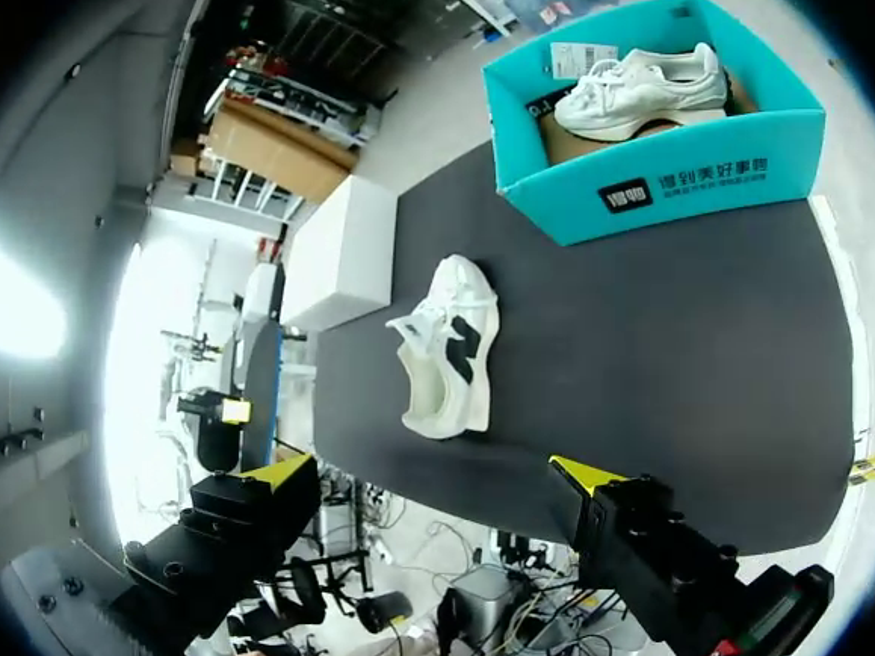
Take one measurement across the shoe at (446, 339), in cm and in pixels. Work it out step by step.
Real size ≈ 26.0 cm
Edges: (435, 270), (461, 432)
Size in the image = sqrt((461 - 435)^2 + (432 - 270)^2) = 164 px
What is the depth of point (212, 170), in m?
3.24
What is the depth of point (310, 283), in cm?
72.1
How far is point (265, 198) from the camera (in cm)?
391.2
